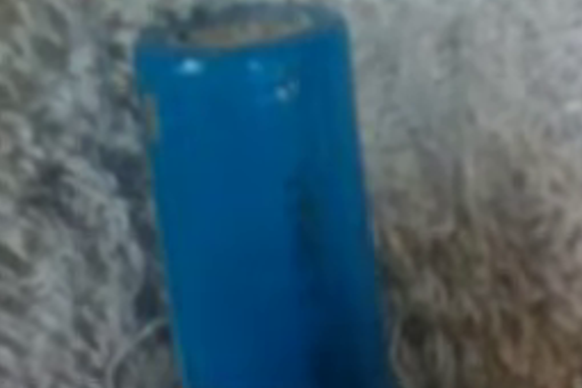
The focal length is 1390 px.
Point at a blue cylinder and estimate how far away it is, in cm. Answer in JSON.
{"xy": [247, 85], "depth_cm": 10.6}
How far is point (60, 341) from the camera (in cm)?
13.0
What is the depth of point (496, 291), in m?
0.129
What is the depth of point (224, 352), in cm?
11.5
